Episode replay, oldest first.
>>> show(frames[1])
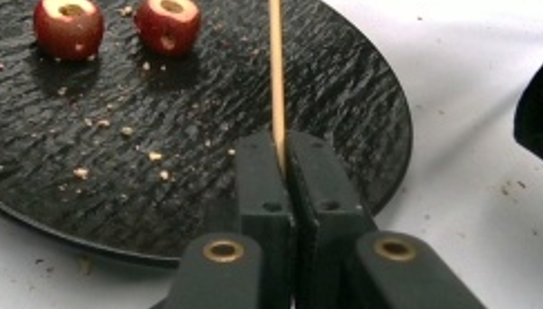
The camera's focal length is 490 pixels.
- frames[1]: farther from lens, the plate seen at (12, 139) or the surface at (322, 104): The surface at (322, 104)
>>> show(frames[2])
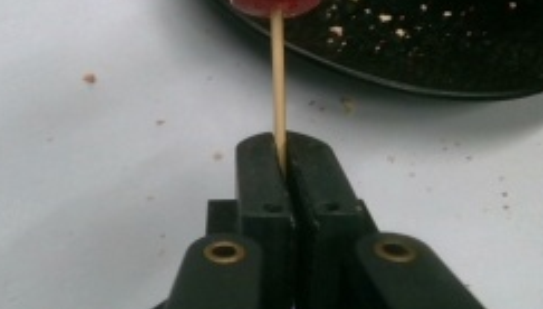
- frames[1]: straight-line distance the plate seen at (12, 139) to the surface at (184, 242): 7.0 centimetres
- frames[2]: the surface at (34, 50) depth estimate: 17.6 centimetres
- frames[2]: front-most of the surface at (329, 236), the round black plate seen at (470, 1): The surface at (329, 236)
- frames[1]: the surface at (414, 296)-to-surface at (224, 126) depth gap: 13.9 centimetres
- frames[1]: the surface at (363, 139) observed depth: 20.8 centimetres
